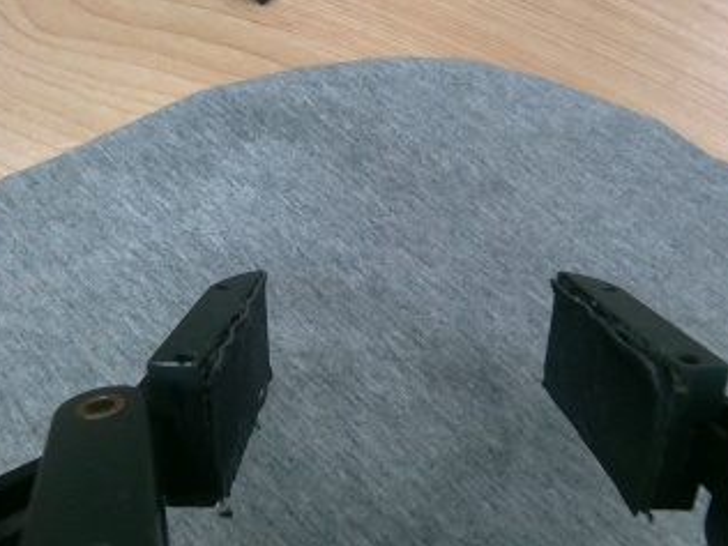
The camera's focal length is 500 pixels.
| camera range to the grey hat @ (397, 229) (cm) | 13.4 |
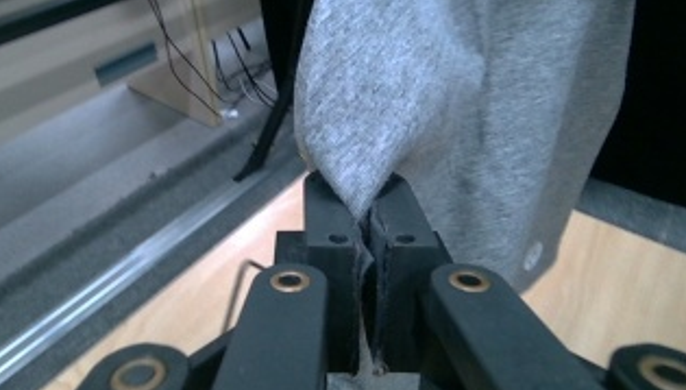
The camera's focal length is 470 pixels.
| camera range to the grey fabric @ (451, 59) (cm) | 12.4 |
